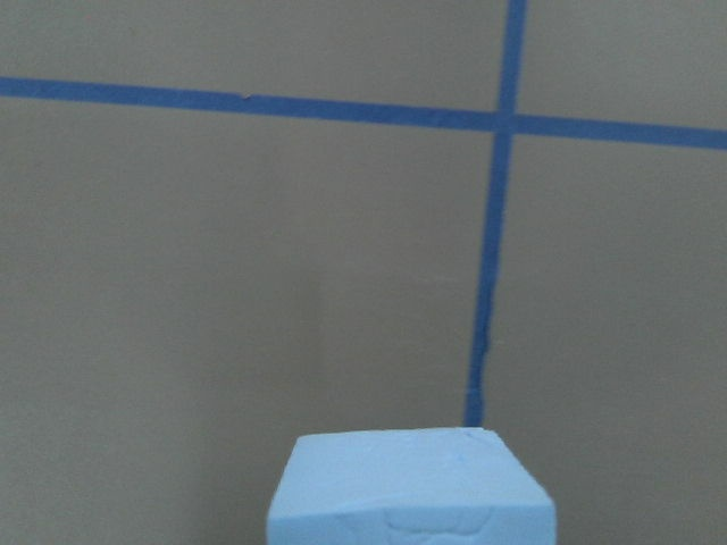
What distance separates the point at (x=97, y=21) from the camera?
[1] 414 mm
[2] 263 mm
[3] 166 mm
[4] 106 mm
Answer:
2
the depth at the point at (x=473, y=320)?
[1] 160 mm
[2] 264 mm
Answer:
2
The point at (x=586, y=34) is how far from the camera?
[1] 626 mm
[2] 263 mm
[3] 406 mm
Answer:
2
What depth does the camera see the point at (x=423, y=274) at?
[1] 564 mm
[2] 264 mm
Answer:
2
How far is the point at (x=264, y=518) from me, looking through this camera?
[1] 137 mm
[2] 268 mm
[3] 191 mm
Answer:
2
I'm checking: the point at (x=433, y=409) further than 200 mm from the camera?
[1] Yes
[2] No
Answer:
1
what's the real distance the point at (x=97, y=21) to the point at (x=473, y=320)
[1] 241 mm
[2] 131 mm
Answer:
1
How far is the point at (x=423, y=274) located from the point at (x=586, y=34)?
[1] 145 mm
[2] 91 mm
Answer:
1
